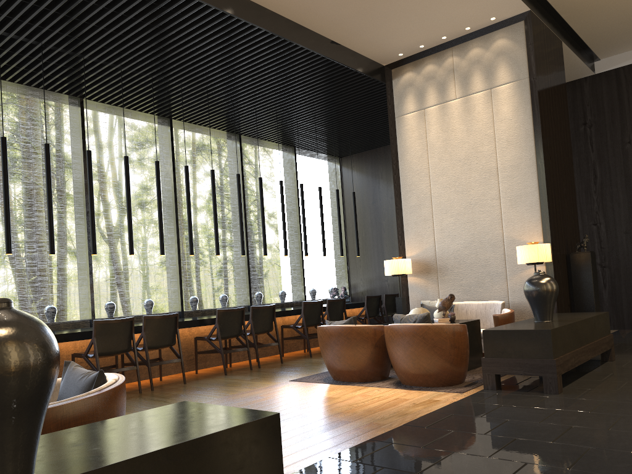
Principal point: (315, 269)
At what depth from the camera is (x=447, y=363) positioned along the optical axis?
4.91 m

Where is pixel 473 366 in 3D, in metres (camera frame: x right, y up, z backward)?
(1.69, -1.05, -5.87)

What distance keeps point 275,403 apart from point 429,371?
4.63 ft

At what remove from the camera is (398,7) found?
6.35 m

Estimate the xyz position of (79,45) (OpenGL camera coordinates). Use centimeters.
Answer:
(-289, 275, -670)

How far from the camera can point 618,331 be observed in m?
8.47

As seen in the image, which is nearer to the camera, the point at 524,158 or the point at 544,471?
the point at 544,471

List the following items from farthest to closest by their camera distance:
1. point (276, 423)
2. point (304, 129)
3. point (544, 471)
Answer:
point (304, 129) → point (544, 471) → point (276, 423)

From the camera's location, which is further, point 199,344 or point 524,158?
point 199,344

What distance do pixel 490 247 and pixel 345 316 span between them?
8.97 ft

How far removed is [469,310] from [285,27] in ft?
13.5

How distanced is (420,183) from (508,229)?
4.70ft

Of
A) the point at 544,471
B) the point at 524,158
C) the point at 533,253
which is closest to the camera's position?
the point at 544,471

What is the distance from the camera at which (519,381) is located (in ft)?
16.4

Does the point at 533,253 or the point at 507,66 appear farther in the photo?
the point at 507,66

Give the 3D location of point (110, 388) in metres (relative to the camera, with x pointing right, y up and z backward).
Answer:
(-0.95, -0.55, -2.52)

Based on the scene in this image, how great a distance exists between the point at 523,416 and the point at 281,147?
27.8 ft

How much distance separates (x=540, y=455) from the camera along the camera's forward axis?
289cm

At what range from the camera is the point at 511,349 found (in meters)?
4.58

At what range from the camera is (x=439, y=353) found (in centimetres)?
489

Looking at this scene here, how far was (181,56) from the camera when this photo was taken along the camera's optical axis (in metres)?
6.79

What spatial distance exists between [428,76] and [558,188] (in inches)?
91.9

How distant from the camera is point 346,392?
5095mm
